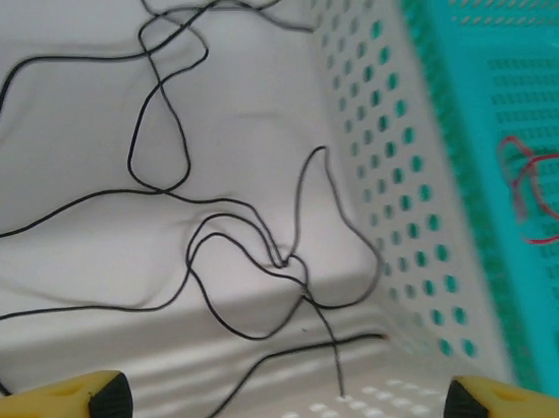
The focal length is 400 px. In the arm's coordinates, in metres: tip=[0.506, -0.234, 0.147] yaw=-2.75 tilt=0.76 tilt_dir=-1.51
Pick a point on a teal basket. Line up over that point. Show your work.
Teal basket: pixel (444, 102)
Going straight down, the gripper lands at: (214, 370)
Offset right in the picture ≈ 0.076 m
Offset up in the picture ≈ 0.111 m
Picture right, in the arm's axes = (cos(yaw), sin(yaw)) = (cos(-2.75), sin(-2.75)) = (-0.924, -0.382)
Picture up, in the arm's axes = (-sin(yaw), cos(yaw)) = (0.382, -0.924)
Move = offset right × picture right + offset up × picture up = 0.076 × (-0.924, -0.382) + 0.111 × (0.382, -0.924) = (-0.028, -0.132) m
Goal = tip + move = (0.506, -0.234) + (-0.028, -0.132) = (0.478, -0.366) m
Distance to move = √((-0.028)² + (-0.132)²) = 0.135 m
Lined up before moving (within 0.02 m)? 0.135 ≥ 0.02, so no
